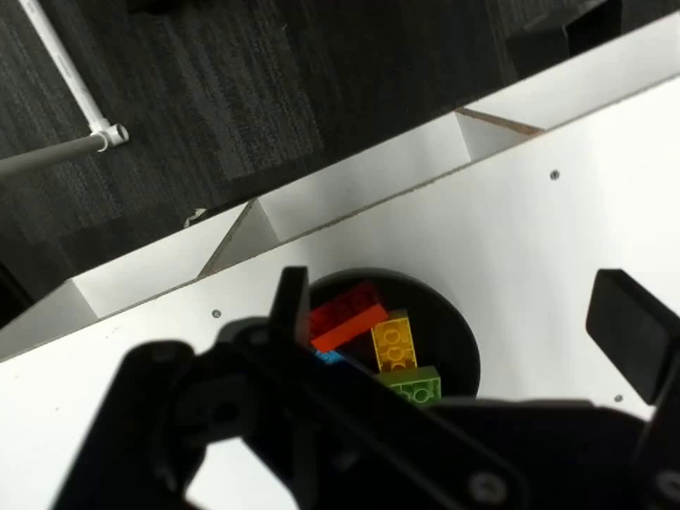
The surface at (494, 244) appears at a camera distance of 0.471 m.
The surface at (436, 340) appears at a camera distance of 0.414 m.
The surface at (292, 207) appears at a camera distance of 0.794 m.
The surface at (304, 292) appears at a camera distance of 0.141 m.
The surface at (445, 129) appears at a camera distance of 0.756 m.
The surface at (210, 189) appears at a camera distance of 1.336 m.
